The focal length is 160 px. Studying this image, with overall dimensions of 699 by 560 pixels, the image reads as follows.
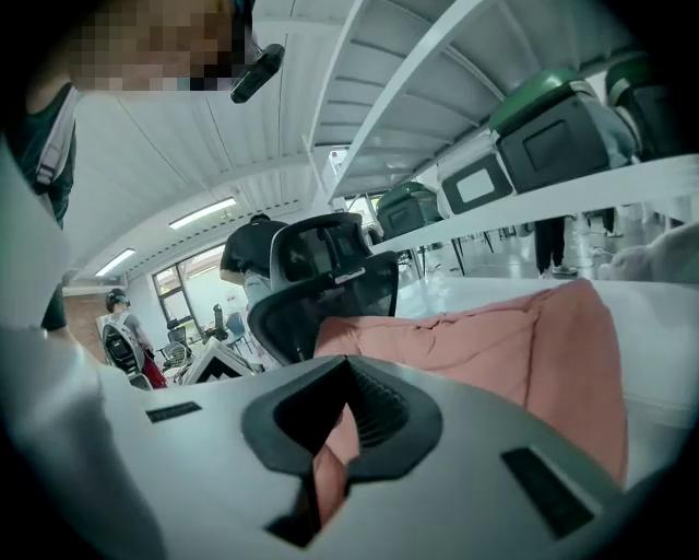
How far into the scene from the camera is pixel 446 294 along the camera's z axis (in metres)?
0.806

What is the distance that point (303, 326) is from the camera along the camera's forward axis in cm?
41.6

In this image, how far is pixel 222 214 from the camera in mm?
2837

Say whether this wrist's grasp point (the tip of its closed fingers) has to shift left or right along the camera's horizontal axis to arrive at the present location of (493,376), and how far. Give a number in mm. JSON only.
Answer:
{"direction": "right", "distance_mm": 248}

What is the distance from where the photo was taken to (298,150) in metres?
2.024

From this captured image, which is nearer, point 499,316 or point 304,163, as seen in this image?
point 499,316

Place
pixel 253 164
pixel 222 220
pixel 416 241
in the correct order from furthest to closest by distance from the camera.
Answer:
pixel 222 220, pixel 253 164, pixel 416 241

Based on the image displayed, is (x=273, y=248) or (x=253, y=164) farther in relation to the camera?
(x=253, y=164)

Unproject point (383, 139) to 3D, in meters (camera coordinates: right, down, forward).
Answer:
(0.129, -0.546, 0.535)

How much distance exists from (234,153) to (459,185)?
2490 mm

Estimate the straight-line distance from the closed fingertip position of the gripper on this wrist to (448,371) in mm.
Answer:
255

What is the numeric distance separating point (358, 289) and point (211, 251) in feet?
15.143

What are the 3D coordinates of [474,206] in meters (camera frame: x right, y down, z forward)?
(0.403, -0.233, 0.442)

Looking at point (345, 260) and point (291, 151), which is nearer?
point (345, 260)

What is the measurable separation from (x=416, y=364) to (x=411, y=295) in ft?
2.521

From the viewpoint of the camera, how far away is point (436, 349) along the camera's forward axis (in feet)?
0.884

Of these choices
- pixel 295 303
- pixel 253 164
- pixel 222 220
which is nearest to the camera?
pixel 295 303

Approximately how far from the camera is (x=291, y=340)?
39.3 cm

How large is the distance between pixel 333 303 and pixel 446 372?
1.033 ft

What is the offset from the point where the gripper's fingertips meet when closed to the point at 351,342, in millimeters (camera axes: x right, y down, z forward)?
(6, 113, 293)

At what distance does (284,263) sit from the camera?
0.408 meters

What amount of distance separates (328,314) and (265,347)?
18.5 cm

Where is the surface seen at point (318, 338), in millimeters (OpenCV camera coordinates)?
(-89, 166, 427)

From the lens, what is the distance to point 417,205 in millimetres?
639

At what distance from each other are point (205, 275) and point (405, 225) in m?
4.544

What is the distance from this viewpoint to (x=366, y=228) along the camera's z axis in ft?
13.795

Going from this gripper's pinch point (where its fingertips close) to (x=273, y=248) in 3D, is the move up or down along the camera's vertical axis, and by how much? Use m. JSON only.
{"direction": "up", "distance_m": 0.125}
